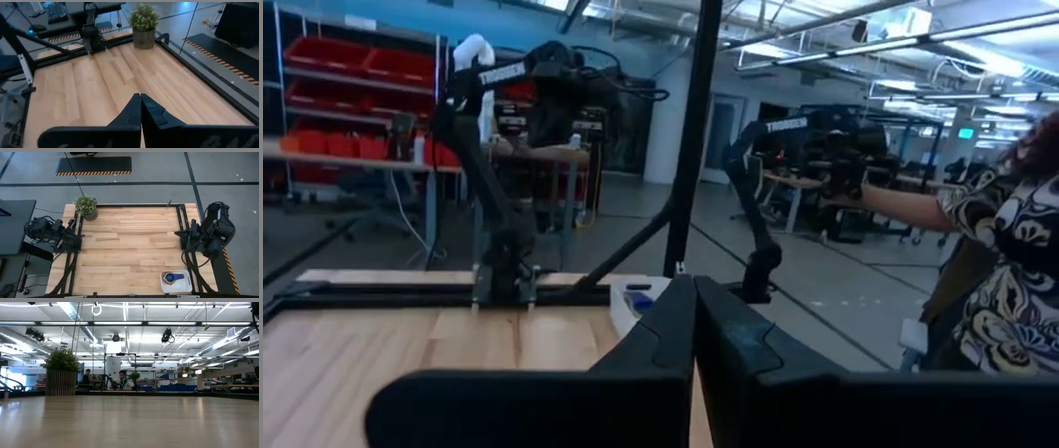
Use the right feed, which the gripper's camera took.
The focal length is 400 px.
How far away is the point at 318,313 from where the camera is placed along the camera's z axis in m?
0.694

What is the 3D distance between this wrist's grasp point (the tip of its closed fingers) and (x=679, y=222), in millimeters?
787

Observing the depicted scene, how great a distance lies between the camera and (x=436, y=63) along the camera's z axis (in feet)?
11.900

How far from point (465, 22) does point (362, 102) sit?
161.2 cm

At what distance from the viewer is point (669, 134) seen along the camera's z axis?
19.218ft

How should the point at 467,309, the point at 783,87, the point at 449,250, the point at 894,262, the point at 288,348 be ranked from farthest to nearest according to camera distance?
the point at 783,87 → the point at 894,262 → the point at 449,250 → the point at 467,309 → the point at 288,348

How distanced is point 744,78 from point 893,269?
10.569ft

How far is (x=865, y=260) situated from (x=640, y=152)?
3.349m

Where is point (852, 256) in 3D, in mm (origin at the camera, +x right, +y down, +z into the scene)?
(2352, 356, 4985)

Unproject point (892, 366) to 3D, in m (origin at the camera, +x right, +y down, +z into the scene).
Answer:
(1.438, 0.872, 2.521)

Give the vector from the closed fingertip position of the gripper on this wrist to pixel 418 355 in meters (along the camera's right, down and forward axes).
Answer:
(-0.397, 0.182, 0.521)

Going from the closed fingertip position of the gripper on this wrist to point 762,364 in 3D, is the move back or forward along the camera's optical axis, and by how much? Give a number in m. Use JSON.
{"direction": "back", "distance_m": 0.047}

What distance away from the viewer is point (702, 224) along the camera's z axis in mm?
5305

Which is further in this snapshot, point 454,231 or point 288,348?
point 454,231

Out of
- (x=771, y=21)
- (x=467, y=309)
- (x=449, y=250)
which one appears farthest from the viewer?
(x=771, y=21)

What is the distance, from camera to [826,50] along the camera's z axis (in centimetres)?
561.9

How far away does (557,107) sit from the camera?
2.085 feet

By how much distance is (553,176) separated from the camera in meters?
3.802

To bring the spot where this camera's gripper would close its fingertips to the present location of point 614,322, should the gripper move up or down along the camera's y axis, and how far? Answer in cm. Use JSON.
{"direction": "down", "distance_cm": 17.4}

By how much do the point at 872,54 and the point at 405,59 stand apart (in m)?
5.683

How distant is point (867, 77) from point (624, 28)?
350.3cm

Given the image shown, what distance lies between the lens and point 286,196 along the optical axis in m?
3.270

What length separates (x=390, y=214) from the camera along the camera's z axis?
10.419 ft

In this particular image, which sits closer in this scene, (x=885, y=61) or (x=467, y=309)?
(x=467, y=309)

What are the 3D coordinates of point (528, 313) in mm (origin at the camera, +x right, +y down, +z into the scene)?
(-272, 173, 808)

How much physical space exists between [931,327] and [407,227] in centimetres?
339.4

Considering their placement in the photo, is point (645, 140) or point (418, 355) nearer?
point (418, 355)
